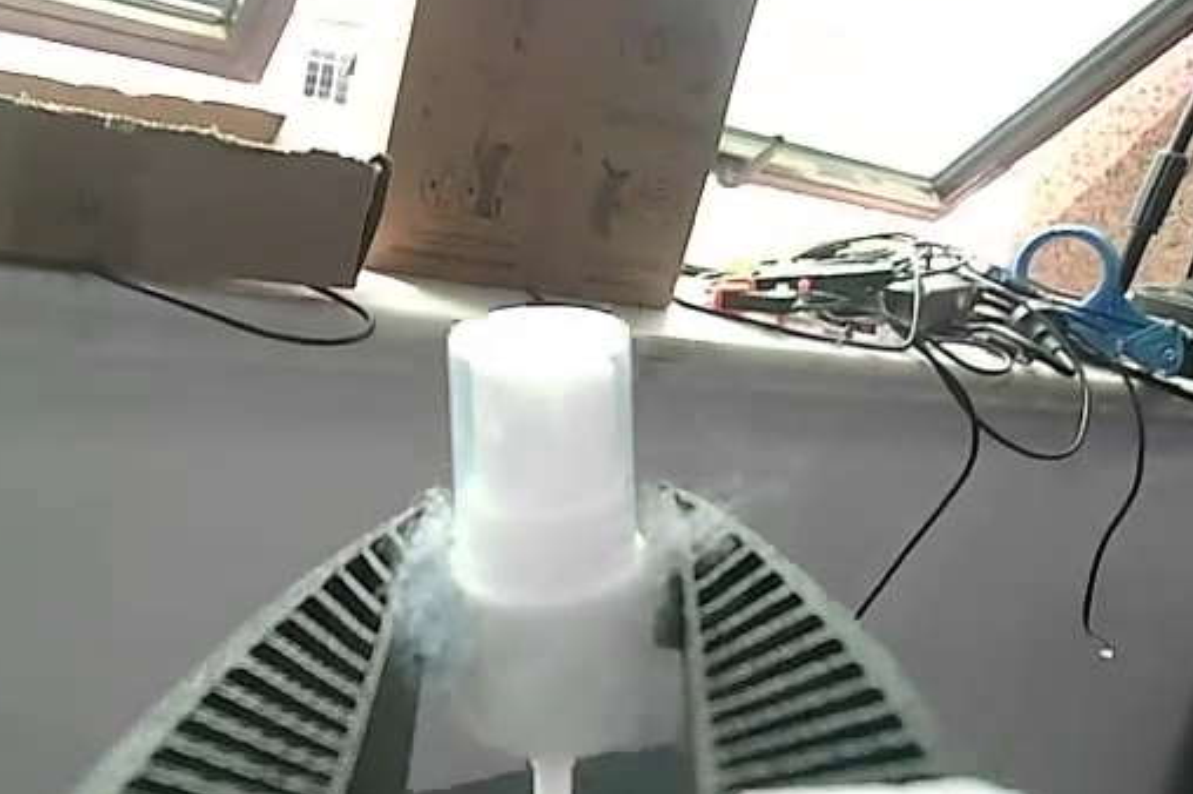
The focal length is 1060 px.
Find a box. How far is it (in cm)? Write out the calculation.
Pixel: (550, 83)
Endpoints: (369, 44), (716, 138)
Apparent size = √((716 − 369)² + (138 − 44)²) = 360 px
Physical size ≈ 20.9 cm
Depth = focal length × physical size ÷ apparent size = 1060 × 20.9 ÷ 360 = 61.5 cm
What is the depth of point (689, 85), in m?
0.618
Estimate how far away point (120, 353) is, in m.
0.419
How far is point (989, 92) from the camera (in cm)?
164.3
